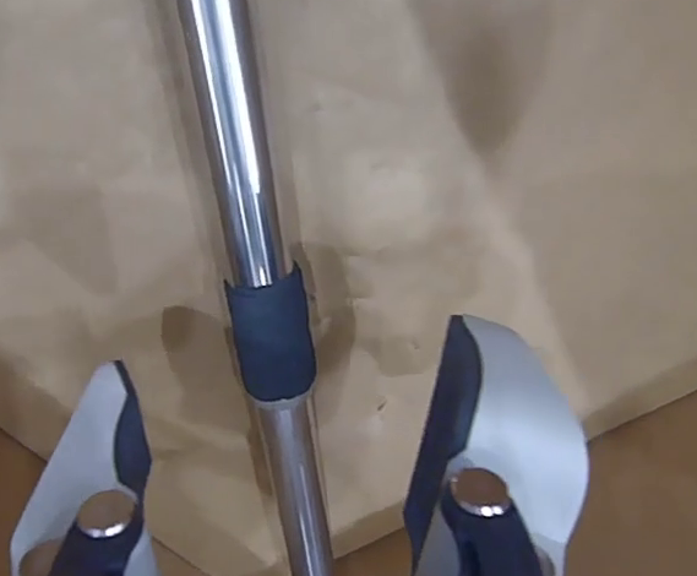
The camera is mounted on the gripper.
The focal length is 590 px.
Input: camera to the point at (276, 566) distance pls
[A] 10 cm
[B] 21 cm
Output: [B] 21 cm
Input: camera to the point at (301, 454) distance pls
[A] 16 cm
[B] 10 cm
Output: [A] 16 cm
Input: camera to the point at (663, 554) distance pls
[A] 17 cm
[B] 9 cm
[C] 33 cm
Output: [A] 17 cm
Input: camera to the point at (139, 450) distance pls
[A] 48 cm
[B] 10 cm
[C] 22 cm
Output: [B] 10 cm
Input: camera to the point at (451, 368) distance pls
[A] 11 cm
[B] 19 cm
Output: [A] 11 cm
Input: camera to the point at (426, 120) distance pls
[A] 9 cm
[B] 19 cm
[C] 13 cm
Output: [C] 13 cm
